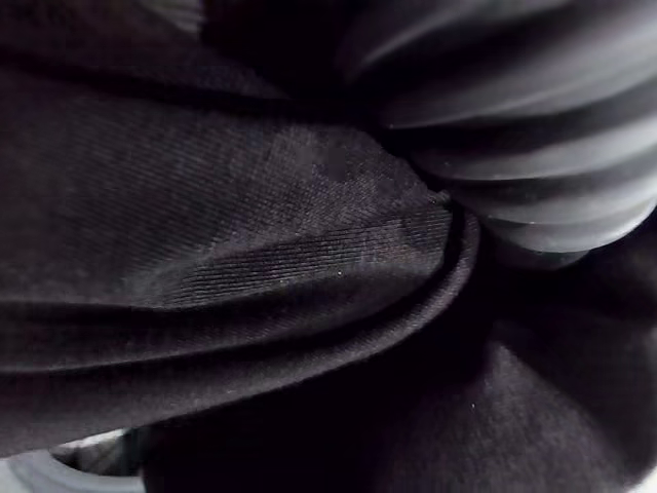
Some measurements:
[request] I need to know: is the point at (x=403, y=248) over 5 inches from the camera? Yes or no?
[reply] no
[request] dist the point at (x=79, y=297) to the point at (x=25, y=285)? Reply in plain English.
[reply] The straight-line distance between the point at (x=79, y=297) and the point at (x=25, y=285) is 0.3 inches.
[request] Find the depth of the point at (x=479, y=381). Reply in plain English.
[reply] The distance between the camera and the point at (x=479, y=381) comes out to 2.7 inches.
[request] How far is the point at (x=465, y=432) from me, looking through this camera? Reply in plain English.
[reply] The distance between the lens and the point at (x=465, y=432) is 2.6 inches.
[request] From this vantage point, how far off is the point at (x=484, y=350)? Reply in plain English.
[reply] The camera sees the point at (x=484, y=350) at a depth of 2.9 inches.
